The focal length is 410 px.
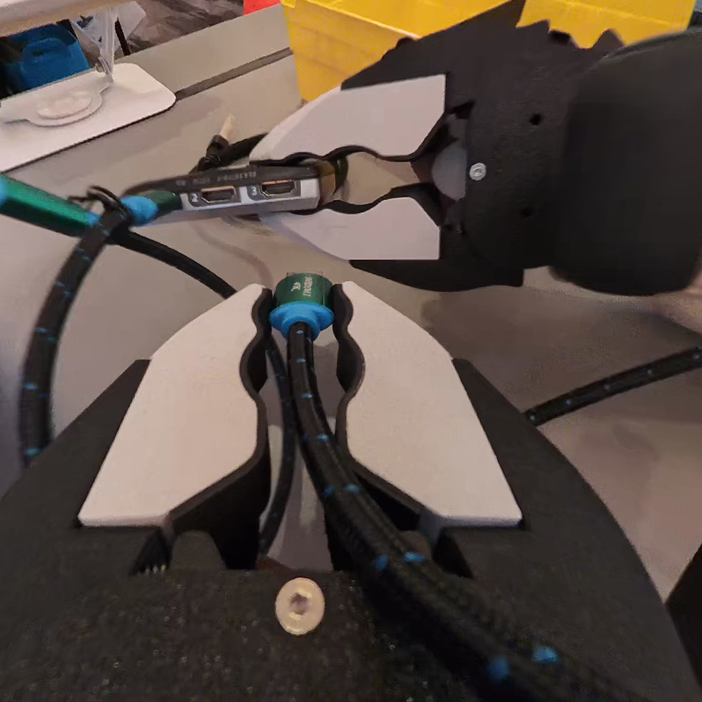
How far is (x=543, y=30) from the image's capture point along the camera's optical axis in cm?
13.2

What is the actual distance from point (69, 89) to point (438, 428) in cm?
61.7

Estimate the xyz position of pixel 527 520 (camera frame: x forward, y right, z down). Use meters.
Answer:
(0.068, 0.026, 0.025)

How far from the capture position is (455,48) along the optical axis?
14.0cm

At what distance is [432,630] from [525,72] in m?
0.158

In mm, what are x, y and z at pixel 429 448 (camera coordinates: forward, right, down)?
(77, 13, 17)

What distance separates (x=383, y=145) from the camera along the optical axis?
16.0 centimetres

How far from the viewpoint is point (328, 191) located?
187 millimetres

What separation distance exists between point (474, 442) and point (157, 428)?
0.192ft

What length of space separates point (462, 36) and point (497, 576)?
0.160 m

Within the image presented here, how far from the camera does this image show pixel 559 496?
0.071 metres

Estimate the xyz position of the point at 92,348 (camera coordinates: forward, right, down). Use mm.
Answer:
(259, -176, -3)

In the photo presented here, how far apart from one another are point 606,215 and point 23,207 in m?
0.141

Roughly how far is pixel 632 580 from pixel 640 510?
193 millimetres

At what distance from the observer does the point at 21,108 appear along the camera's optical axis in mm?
420

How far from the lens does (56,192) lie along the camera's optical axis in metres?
0.349

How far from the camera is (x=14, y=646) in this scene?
46 millimetres

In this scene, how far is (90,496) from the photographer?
0.206 feet
